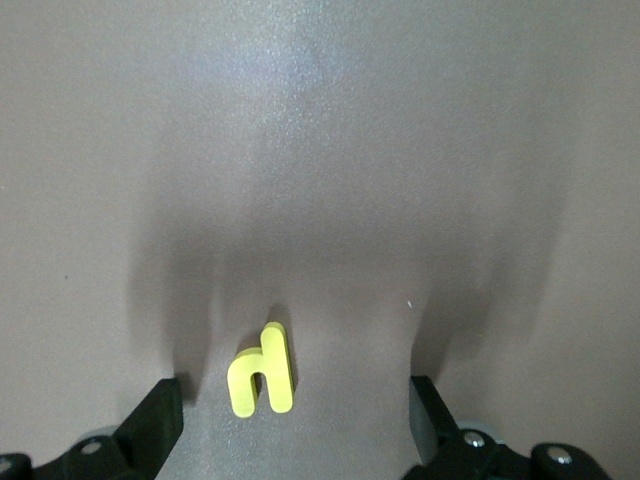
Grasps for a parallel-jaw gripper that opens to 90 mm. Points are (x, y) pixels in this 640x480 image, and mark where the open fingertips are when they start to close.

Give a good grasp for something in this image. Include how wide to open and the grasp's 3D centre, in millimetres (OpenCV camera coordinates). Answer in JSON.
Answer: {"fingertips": [[202, 372], [319, 361]], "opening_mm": 45, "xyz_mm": [-23, 48, 147]}

